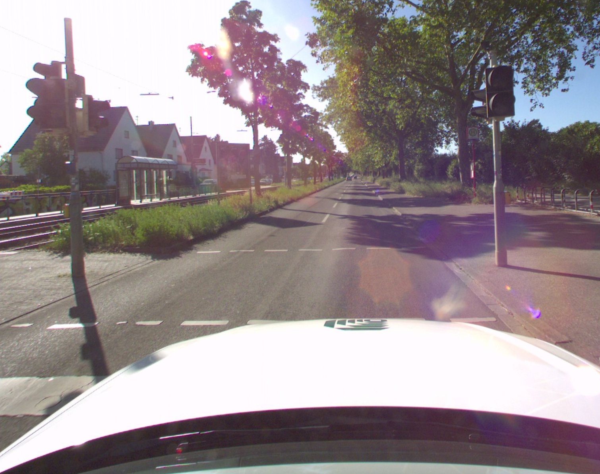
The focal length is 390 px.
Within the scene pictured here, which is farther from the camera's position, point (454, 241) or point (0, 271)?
point (454, 241)

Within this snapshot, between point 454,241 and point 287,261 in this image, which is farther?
point 454,241

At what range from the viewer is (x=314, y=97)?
3942 centimetres

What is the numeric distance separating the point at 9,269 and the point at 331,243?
228 inches

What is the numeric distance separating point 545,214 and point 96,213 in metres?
19.6

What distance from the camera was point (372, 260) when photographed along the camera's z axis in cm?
685

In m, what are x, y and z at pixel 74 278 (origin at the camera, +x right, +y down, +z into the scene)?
(-3.43, 0.57, 6.69)

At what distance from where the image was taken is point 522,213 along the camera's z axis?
10.9 meters

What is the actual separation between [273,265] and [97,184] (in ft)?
123

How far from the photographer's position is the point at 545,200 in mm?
13872

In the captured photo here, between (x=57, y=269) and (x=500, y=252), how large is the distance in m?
7.63

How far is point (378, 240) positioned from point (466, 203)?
8.56 metres

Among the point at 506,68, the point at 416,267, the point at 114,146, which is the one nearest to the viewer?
the point at 506,68

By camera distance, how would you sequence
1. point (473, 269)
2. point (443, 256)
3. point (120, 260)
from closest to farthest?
1. point (473, 269)
2. point (443, 256)
3. point (120, 260)

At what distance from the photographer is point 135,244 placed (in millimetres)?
8910

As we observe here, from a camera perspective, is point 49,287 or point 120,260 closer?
point 49,287

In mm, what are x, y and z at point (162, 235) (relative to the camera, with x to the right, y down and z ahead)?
(-2874, -83, 8836)

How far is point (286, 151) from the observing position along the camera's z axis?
2970 centimetres

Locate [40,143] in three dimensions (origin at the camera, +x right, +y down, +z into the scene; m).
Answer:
(-26.73, -9.93, 43.27)

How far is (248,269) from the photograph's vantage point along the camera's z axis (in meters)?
6.74

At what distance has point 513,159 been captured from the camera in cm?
2299

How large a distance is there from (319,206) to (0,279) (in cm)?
1460

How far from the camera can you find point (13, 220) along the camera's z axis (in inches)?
681
